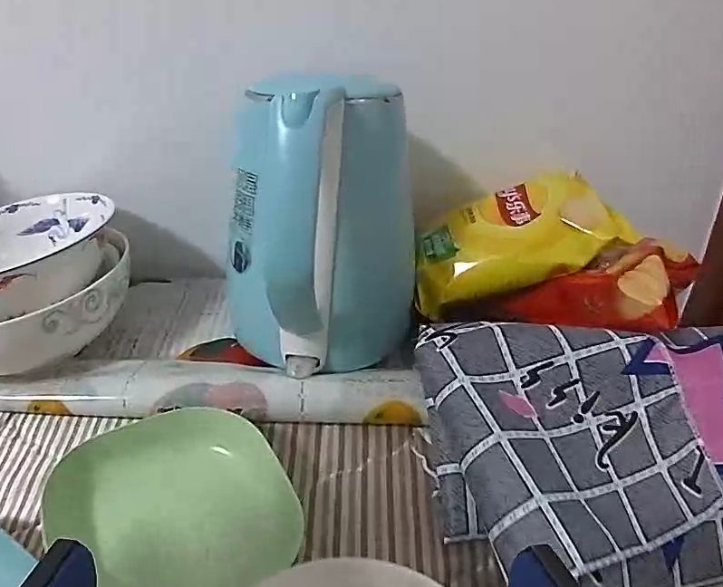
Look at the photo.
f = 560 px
Is the point at (188, 192) in front of the point at (412, 505), as seen from the camera? Return a boolean.
Answer:
False
What distance separates the point at (380, 129) from the camera (centimetres)?
Answer:
34.7cm
Where along the depth axis is the point at (568, 269), counting from the camera (centimetres)?
Answer:
40.8cm
I'd like the distance from the camera to the point at (187, 326). Use centimetres.
Answer:
45.9cm
The point at (139, 395) is how far from the camera (centimetres)?
Answer:
35.4cm
Distance of the point at (265, 163) from camera < 80cm? Return a boolean.
Answer:
True
